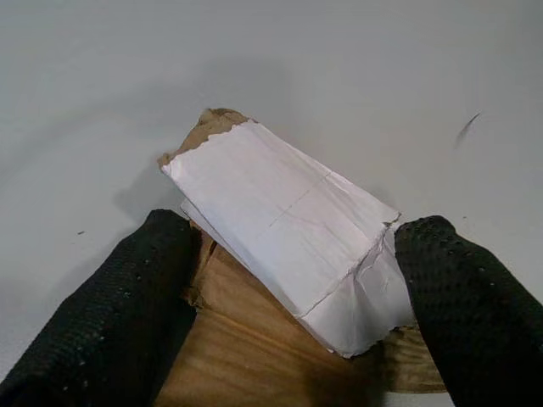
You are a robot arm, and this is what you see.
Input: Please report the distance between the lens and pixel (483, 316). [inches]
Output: roughly 2.5 in
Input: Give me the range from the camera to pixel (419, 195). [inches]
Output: roughly 5.5 in
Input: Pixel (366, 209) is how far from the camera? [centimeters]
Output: roughly 9.7 cm
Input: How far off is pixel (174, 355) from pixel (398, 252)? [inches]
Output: roughly 2.5 in
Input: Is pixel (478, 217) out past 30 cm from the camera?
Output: no
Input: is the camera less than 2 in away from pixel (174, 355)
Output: no
